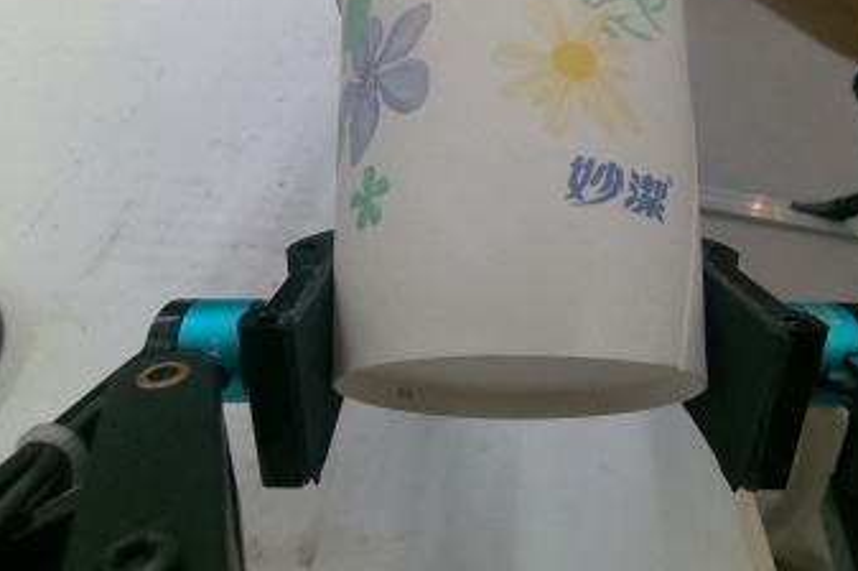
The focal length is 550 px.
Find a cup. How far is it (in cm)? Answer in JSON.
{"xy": [515, 189], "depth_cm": 6.0}
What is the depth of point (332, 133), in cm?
32.0
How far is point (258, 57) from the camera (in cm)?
37.4
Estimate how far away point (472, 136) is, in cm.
6.2
